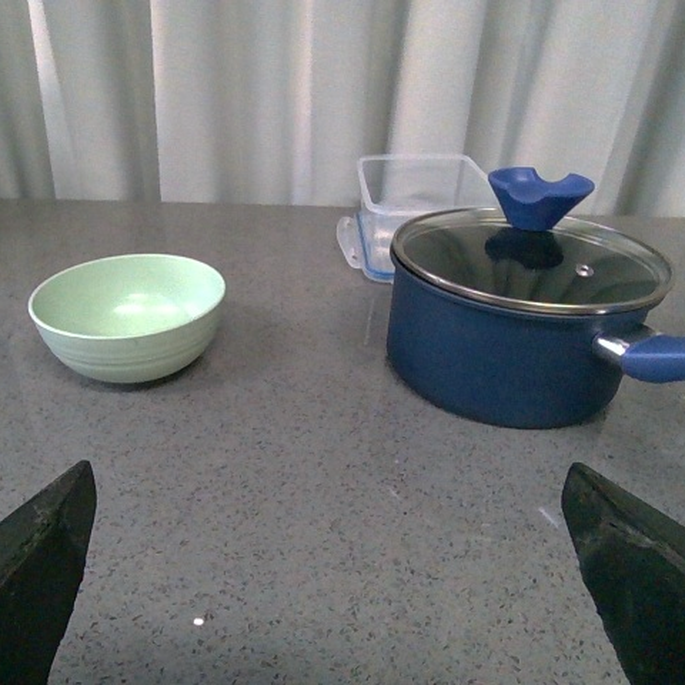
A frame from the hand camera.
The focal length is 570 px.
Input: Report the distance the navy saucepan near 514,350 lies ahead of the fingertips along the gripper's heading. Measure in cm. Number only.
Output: 20.4
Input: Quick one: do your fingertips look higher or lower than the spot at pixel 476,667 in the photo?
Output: higher
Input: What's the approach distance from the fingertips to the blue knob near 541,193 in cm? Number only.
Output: 26.5
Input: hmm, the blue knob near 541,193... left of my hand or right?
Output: right
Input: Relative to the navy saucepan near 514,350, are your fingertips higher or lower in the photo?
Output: lower
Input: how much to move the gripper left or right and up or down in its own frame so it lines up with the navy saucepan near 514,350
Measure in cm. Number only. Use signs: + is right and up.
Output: (+12.9, -9.2)
